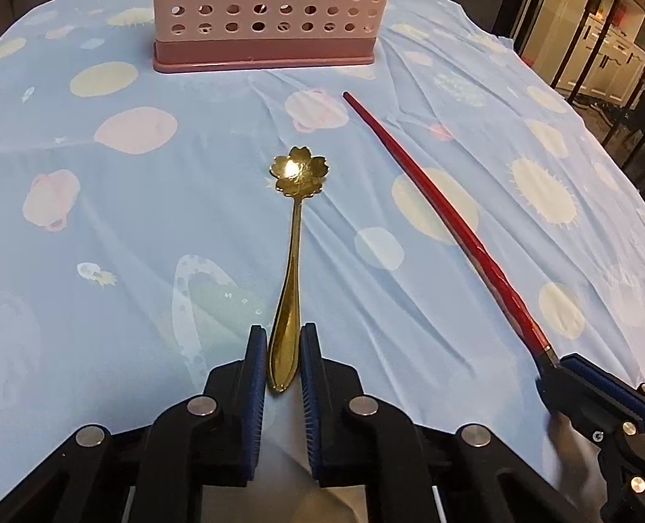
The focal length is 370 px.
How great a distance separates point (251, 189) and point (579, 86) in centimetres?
105.2

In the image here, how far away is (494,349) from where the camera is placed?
0.15m

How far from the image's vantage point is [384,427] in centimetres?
7.4

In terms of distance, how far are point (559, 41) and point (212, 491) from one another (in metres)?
2.50

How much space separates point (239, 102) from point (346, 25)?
119mm

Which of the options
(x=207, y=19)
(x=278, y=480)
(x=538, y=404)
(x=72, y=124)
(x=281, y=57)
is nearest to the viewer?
(x=278, y=480)

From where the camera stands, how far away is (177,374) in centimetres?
11.7

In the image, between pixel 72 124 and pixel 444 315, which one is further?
pixel 72 124

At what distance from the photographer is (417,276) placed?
0.16 metres

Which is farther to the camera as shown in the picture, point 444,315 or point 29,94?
point 29,94

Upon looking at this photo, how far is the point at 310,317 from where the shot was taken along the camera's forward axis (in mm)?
140

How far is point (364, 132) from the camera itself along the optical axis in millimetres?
214

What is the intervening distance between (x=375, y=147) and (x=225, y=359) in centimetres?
14.8

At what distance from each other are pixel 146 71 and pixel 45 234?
0.15 m

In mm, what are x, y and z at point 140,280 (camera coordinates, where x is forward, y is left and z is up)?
(133, 71, -8)

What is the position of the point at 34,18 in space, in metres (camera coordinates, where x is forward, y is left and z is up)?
(0.273, 0.350, 0.302)

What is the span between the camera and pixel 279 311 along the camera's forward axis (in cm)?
13.8

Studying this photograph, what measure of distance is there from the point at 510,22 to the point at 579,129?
88.9 centimetres

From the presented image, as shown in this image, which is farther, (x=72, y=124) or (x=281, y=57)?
(x=281, y=57)

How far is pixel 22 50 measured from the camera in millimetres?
221

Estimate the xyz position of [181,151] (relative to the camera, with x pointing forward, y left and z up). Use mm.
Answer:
(176, 73, 58)

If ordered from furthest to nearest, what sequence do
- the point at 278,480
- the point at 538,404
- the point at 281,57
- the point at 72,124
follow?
the point at 281,57 > the point at 72,124 > the point at 538,404 > the point at 278,480

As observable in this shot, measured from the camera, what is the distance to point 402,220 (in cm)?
17.8
